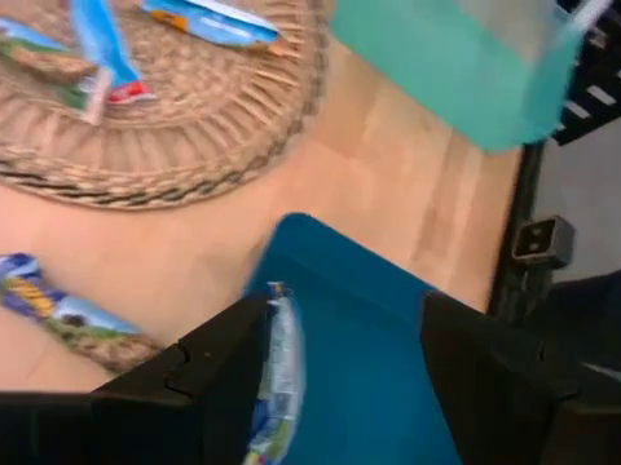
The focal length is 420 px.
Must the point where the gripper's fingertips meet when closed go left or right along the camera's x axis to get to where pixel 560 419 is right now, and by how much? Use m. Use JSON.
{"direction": "right", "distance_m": 0.026}

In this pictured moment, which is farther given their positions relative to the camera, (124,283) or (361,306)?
(361,306)

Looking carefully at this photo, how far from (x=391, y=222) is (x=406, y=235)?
0.067ft

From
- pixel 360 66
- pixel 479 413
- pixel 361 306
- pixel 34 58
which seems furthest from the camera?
pixel 360 66

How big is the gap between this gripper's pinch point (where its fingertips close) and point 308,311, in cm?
24.2

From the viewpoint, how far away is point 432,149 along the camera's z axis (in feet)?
1.496

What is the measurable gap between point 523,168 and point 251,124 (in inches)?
13.14

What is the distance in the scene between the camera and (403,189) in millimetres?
425

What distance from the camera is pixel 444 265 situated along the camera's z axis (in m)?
0.421

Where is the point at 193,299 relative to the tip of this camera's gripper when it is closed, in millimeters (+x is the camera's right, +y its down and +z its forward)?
(-94, 31, 205)

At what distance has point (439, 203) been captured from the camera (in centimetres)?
43.9

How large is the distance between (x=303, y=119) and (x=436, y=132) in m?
0.161

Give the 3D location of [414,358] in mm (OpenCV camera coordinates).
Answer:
(23, 28, 94)

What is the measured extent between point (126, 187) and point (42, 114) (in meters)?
0.082

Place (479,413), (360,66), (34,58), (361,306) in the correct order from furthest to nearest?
(360,66) → (361,306) → (34,58) → (479,413)

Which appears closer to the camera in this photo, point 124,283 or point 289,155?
point 124,283

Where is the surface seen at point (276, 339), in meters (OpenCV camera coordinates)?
(-0.026, 0.079, 0.307)

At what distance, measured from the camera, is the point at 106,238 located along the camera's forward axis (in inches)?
11.84

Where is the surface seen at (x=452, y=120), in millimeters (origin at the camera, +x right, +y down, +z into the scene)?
(154, -123, 466)

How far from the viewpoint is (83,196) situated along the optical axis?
0.298m

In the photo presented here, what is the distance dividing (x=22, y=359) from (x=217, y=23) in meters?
0.302

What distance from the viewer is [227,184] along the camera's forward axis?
34.6 cm

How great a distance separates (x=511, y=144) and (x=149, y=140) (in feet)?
1.202

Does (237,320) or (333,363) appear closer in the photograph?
(237,320)

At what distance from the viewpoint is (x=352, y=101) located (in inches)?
16.95

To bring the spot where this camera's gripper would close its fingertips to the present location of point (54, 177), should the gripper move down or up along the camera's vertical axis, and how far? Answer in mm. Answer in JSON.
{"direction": "up", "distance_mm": 60}

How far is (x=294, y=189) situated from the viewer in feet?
1.233
